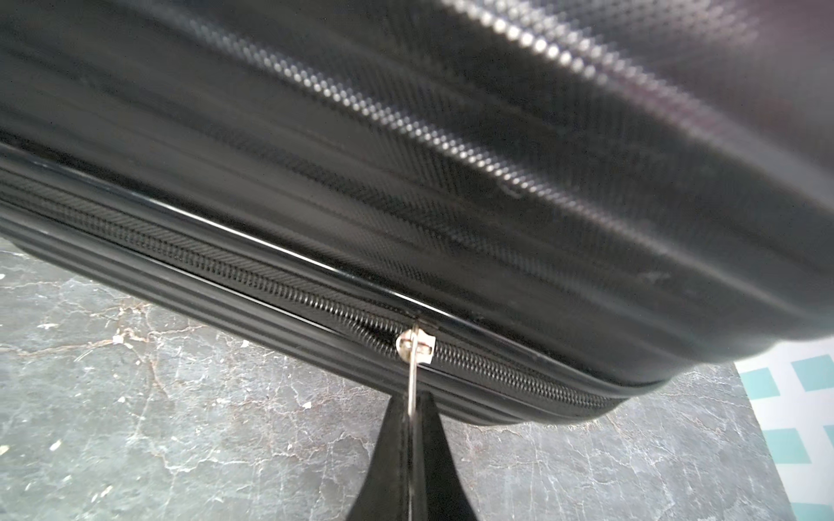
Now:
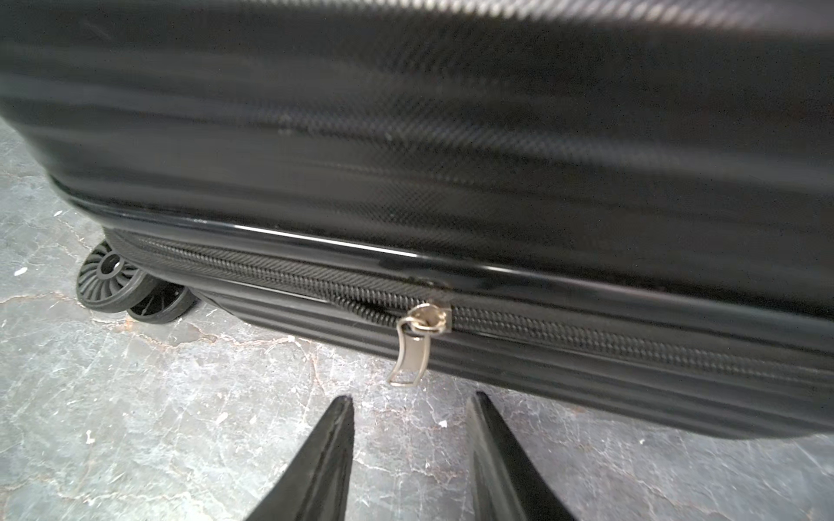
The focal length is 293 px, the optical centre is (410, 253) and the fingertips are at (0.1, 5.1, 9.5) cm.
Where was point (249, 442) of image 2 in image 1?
[49, 473]
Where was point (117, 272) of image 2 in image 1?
out of view
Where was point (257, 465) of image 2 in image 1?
[64, 498]
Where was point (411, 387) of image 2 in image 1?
[274, 376]
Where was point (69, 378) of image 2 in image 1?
out of view
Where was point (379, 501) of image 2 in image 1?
[236, 494]
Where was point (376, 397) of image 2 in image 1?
[234, 391]
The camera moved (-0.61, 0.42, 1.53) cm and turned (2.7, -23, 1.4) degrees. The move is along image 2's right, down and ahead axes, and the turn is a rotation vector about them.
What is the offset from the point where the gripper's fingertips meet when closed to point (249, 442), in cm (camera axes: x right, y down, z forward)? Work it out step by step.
Match in image 1: (49, 473)
Lens distortion: small, but non-square pixels can throw off triangulation
Depth ≈ 16.9 cm
Right of the camera ≈ -9.3 cm
Down from the camera ≈ 10.2 cm
From the fingertips = (right, down, depth) - fingertips = (-9.3, 10.2, 16.9) - (0.1, 5.1, 9.5) = (-9.4, 5.1, 7.4) cm
Is that point where the fingertips would close? no
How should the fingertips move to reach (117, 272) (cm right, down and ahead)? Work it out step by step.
Match in image 1: out of view, so can't triangulate
Depth ≈ 18.2 cm
Right of the camera = (x - centre x) × depth / focal length = (117 - 410) × 18.2 / 293 = -18.2 cm
Down from the camera = (y - centre y) × depth / focal length = (272 - 253) × 18.2 / 293 = 1.2 cm
From the fingertips = (right, down, depth) - fingertips = (-18.2, 1.2, 18.2) - (0.1, 5.1, 9.5) = (-18.3, -3.9, 8.7) cm
Is that point where the fingertips would close? no
